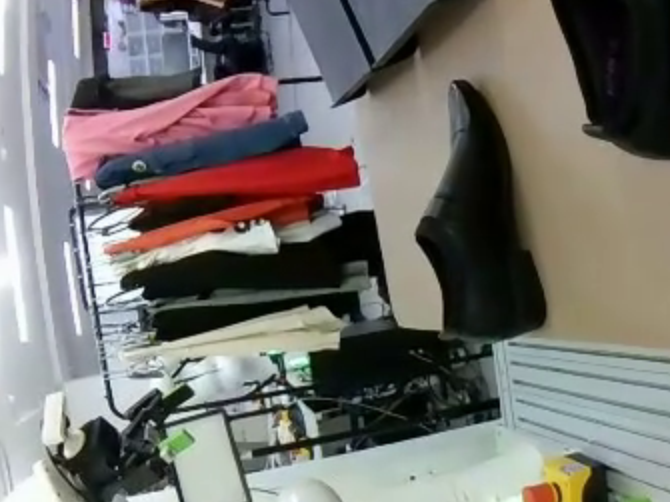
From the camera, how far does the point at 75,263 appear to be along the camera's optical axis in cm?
677.0

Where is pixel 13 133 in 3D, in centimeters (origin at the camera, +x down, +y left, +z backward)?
(-99.8, 265.8, -555.6)

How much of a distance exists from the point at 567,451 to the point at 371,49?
601 millimetres

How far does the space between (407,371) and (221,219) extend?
1.524 m

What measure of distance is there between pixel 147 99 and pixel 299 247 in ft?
2.420

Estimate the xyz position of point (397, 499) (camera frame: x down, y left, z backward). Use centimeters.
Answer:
(34.2, -8.2, -95.9)

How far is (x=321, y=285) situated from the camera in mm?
2220

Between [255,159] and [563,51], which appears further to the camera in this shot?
[255,159]

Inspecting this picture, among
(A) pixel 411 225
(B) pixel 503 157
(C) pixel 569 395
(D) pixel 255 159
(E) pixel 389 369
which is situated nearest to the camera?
(B) pixel 503 157

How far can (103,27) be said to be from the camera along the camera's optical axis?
6.869 m

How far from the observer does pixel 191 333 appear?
219.9 cm

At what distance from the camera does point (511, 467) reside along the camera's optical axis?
38.88 inches

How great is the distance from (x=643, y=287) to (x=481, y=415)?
9.896 feet

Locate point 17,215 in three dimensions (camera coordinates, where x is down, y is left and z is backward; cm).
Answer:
(-32.1, 255.2, -545.6)

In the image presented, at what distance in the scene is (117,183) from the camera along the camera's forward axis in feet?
7.020

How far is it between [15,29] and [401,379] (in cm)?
463.7

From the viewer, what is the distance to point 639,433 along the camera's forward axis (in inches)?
30.37

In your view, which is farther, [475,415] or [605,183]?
[475,415]

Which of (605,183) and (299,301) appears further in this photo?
(299,301)

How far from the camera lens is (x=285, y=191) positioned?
87.08 inches

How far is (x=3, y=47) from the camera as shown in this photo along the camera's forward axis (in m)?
5.437

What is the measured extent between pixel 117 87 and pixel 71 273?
4.819 metres

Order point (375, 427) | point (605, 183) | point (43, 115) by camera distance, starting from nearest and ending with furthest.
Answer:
point (605, 183) → point (375, 427) → point (43, 115)
